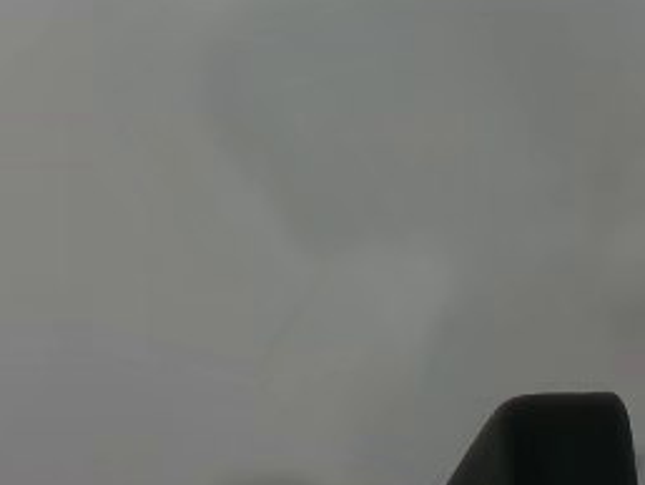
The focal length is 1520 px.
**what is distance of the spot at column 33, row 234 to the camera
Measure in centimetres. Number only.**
34.8

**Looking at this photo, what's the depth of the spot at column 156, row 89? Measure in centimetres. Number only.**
36.4

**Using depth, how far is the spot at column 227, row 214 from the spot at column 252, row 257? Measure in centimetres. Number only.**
1.2

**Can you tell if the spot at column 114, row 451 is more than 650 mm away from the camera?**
No.

